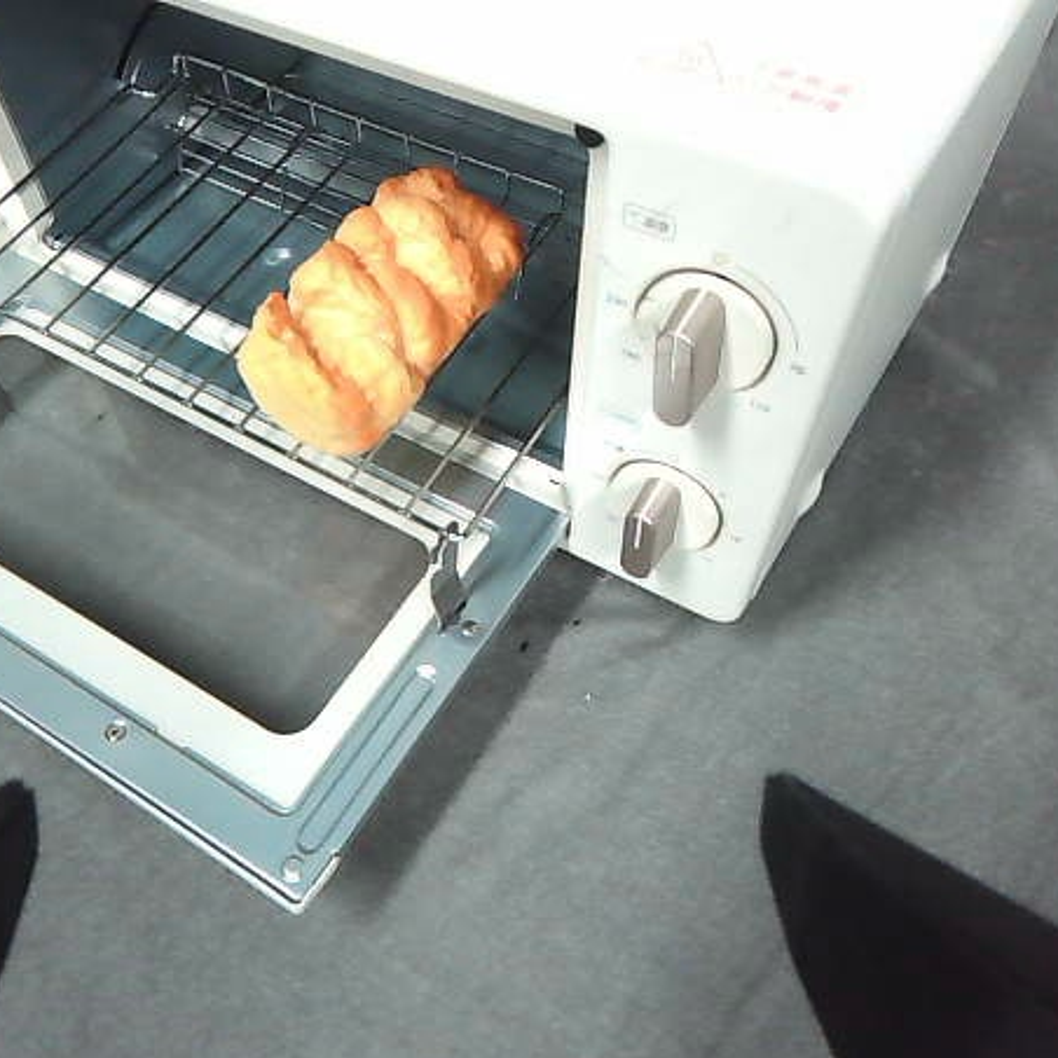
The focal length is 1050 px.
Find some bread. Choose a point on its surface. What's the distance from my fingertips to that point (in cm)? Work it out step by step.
Where the fingertips would meet: at (406, 812), depth ≈ 12.3 cm
Bread: at (340, 356), depth ≈ 32.6 cm
Forward = object depth - fingertip depth = 32.6 - 12.3 = 20.3 cm
Right of the fingertips ≈ -1.9 cm
Down from the fingertips ≈ -9.2 cm
Straight-line distance = √(forward² + right² + down²) = √(20.3² + (-1.9)² + (-9.2)²) = 22.4 cm
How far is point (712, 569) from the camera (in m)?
0.35
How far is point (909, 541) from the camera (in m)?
0.41
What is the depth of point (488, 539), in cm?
38.4
